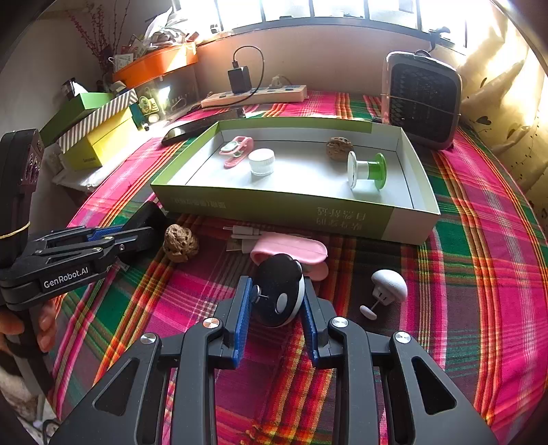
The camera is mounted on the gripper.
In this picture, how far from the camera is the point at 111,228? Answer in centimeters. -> roughly 15.3 centimeters
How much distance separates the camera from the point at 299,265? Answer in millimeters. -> roughly 101 millimeters
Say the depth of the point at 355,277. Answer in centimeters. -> roughly 13.2 centimeters
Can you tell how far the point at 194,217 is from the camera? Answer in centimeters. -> roughly 18.9 centimeters
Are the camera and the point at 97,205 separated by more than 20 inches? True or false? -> false
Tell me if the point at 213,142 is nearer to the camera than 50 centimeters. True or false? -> true
